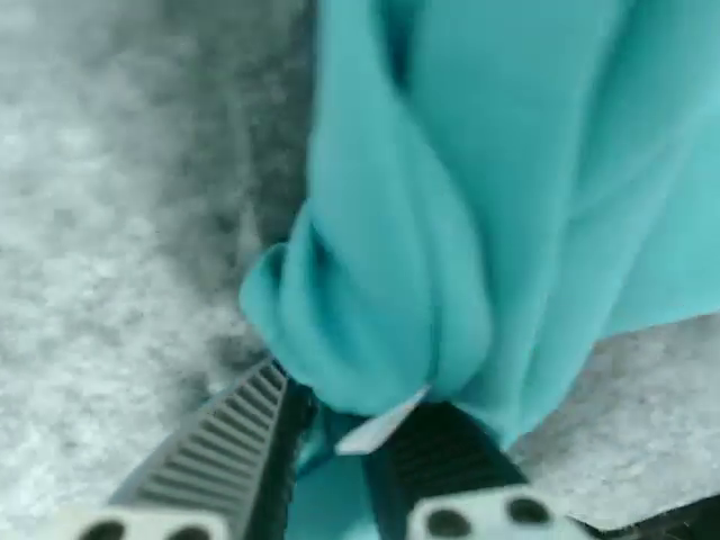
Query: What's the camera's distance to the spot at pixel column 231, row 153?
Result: 9.2 centimeters from the camera.
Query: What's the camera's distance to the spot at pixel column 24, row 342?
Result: 11.2 centimeters from the camera.
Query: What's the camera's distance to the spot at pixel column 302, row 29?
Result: 8.1 centimeters from the camera.
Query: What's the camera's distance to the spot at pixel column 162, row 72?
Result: 8.2 centimeters from the camera.
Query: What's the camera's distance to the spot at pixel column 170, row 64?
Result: 8.2 centimeters from the camera.
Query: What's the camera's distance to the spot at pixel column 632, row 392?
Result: 15.4 centimeters from the camera.
